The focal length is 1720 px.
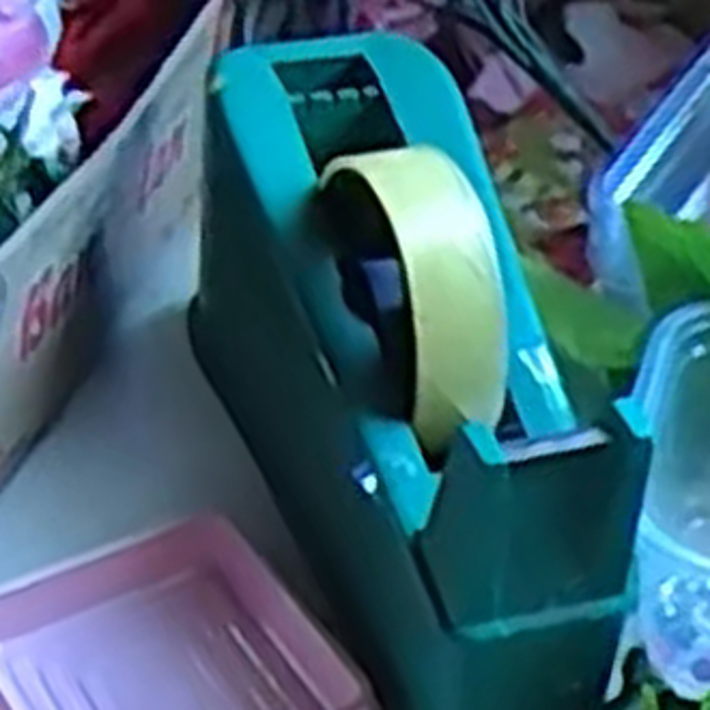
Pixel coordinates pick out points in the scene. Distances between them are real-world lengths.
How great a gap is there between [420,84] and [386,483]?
0.445 feet

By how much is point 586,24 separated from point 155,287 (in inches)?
8.57

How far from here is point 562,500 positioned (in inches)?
16.31

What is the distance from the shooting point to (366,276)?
0.478 meters

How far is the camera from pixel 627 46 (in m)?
0.721

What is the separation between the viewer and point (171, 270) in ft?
2.051

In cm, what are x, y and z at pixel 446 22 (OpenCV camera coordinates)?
(3.5, -12.9, 68.0)

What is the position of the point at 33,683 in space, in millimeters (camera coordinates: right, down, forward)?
(-88, 90, 461)

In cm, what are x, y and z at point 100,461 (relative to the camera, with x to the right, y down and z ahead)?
(-8.5, 3.6, 56.9)

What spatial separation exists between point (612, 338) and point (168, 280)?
172mm

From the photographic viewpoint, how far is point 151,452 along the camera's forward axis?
0.593 metres

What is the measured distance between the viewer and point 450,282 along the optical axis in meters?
0.444

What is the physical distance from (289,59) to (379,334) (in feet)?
0.361

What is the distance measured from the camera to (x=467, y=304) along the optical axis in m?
0.444

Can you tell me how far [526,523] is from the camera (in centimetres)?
41.3

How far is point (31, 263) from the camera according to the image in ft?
1.609
